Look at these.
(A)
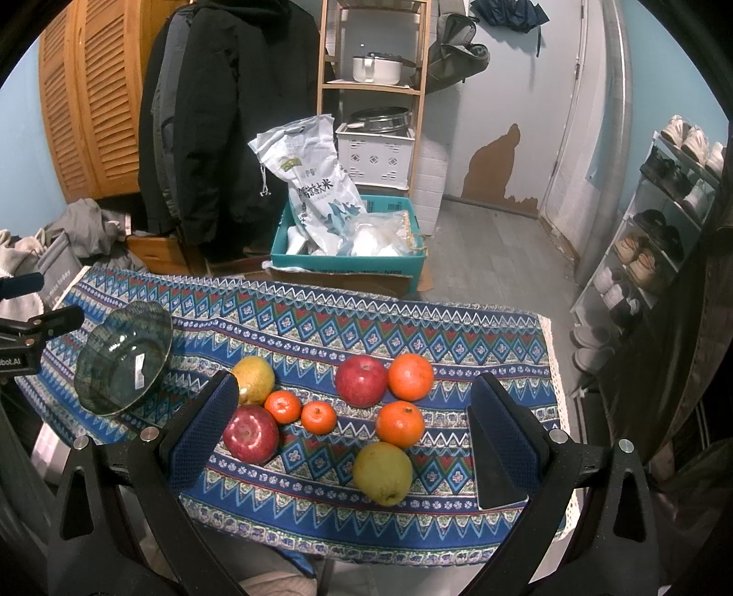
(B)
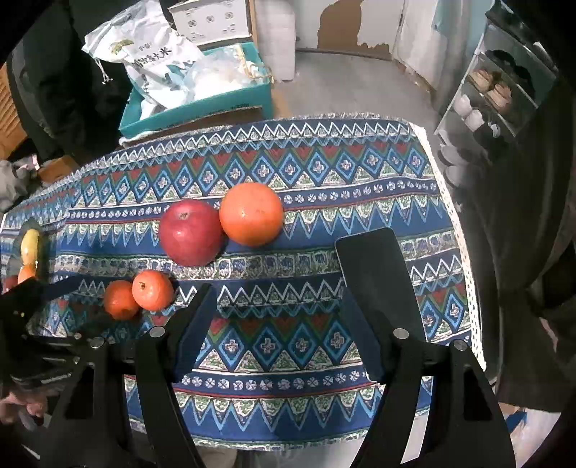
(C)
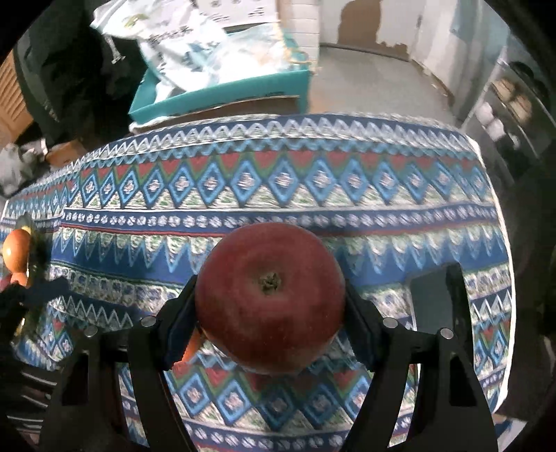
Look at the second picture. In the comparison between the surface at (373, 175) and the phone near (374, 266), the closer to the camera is the phone near (374, 266).
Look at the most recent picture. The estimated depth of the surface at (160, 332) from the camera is 6.7cm.
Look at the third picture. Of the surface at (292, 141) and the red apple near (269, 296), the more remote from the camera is the surface at (292, 141).
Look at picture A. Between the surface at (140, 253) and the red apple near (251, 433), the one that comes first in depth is the red apple near (251, 433).
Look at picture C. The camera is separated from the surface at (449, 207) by 16.7cm.
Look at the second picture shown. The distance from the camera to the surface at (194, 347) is 7.8cm.
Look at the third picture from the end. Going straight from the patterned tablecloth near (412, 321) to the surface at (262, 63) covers 70.1cm.
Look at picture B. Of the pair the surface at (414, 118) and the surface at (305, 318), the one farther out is the surface at (414, 118).
